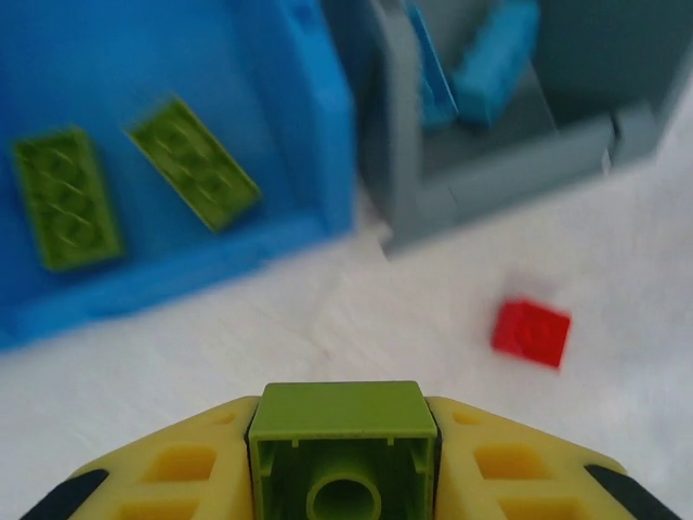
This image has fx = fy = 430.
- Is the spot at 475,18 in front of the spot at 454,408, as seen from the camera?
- no
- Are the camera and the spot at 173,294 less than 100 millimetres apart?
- no
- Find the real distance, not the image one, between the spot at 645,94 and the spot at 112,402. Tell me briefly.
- Estimated: 307 millimetres.
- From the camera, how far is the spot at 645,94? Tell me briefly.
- Maybe 205 millimetres.
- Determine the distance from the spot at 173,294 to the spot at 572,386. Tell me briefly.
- Just about 230 millimetres.
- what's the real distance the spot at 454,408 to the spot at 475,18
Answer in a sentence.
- I get 263 millimetres.
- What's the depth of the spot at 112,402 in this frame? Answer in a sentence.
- It's 216 millimetres away.
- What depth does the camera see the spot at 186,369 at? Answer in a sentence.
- It's 222 millimetres away.
